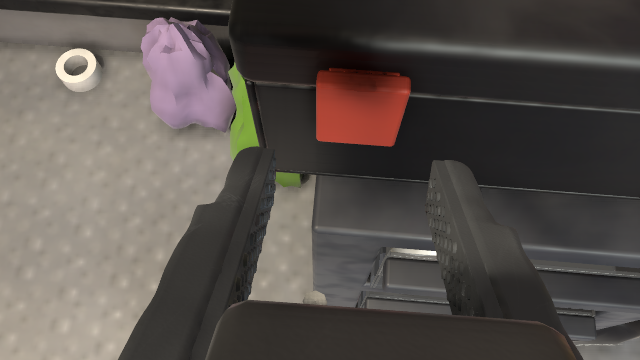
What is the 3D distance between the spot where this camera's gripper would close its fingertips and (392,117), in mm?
68

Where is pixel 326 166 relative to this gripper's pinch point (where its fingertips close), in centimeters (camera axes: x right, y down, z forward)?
(-0.6, -0.7, 14.7)

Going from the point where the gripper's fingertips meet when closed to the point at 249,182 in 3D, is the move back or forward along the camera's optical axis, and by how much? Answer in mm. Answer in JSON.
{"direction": "back", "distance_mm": 26}

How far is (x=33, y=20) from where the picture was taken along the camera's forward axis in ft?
4.006

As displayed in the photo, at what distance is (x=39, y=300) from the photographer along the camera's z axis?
109.5 cm

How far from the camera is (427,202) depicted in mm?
167

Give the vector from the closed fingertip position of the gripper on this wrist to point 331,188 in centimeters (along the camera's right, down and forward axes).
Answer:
(-0.3, 0.5, 15.9)

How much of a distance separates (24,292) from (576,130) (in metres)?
1.127

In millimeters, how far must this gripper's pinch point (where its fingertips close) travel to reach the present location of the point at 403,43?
63

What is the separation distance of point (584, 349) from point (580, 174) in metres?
0.915

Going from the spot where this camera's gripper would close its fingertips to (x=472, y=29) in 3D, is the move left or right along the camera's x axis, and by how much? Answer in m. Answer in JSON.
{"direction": "right", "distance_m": 0.046}

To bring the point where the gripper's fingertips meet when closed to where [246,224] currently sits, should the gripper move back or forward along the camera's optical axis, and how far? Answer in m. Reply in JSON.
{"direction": "back", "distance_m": 0.044}

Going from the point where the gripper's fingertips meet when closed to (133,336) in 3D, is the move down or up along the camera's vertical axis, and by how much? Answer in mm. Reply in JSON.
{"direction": "down", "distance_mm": 26}

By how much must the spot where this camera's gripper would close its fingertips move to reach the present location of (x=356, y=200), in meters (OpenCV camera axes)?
(0.012, 0.012, 0.156)

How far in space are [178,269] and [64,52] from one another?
1364 mm

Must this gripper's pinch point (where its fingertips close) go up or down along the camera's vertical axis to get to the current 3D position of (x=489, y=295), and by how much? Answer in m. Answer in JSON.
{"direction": "down", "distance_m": 0.022}

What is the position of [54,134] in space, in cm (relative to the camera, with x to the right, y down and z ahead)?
(-58.5, -10.0, 122.7)

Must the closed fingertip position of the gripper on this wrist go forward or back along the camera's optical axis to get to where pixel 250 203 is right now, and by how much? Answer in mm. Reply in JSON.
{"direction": "back", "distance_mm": 35}

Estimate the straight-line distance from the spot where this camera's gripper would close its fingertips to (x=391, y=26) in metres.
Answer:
0.067

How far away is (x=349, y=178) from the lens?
0.330m
